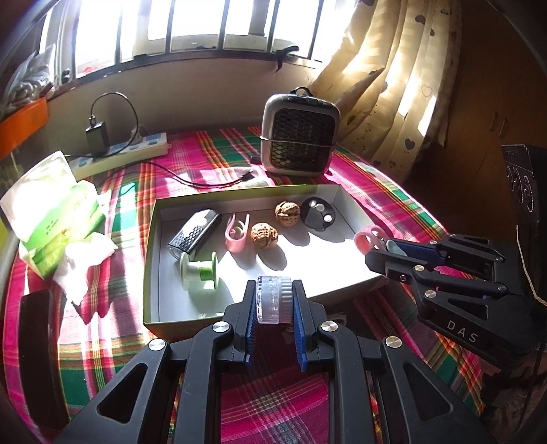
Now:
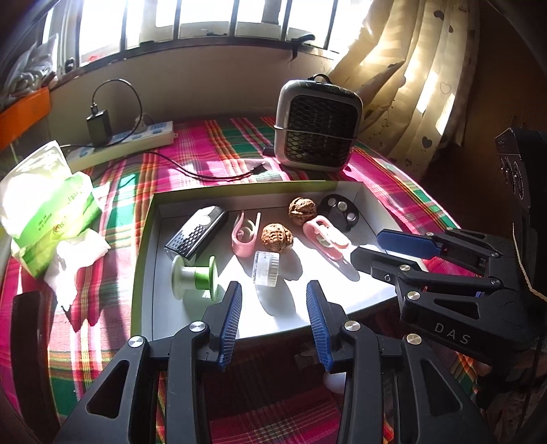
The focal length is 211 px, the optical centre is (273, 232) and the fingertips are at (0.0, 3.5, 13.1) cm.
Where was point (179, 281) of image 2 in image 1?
[187, 274]
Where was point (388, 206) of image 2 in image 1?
[367, 205]
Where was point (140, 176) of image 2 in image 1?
[139, 184]
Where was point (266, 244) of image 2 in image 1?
[255, 240]
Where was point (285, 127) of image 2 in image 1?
[270, 138]
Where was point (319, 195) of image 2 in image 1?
[301, 197]
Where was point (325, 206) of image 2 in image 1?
[306, 207]
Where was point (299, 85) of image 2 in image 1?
[282, 100]
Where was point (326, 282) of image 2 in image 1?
[308, 272]
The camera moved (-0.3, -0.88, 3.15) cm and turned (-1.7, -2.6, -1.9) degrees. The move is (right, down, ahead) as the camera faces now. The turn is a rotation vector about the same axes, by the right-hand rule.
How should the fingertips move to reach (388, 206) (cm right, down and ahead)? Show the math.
Same point in image 1: (367, 205)
Lens distortion: too large to triangulate
Estimated depth ≈ 27.9 cm
Right of the camera ≈ 17.3 cm
Down from the camera ≈ -3.9 cm
From the fingertips = (right, down, depth) − fingertips = (17.3, -3.9, 27.9) − (0.0, 3.5, 13.1) = (17.3, -7.4, 14.8) cm
Would closing now pinch that exact spot? no
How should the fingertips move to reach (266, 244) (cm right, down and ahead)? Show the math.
Same point in image 1: (255, 240)
Lens distortion: small
With the camera's turn undone = (255, 240) rotated by (1.7, 2.6, 1.9) degrees = (264, 233)
Shift in y = 233 − 244 = -11 px
Pixels from centre = 233 − 232 = 1 px
Depth = (focal length × move down − pixels from centre × move ahead) / shift = (211 × (-0.88) − 1 × 3.15) / (-11) = (-185.68 − 3.15) / (-11) = -188.83 / (-11) = 17.2 cm
Right of the camera = (x − centre x) × depth / focal length = (266 − 273) × 17.2 / 211 = -0.6 cm
Down from the camera = (y − centre y) × depth / focal length = (244 − 232) × 17.2 / 211 = 1.0 cm
From the fingertips = (right, down, depth) − fingertips = (-0.6, 1.0, 17.2) − (0.0, 3.5, 13.1) = (-0.6, -2.5, 4.1) cm
Would closing now pinch that exact spot? no
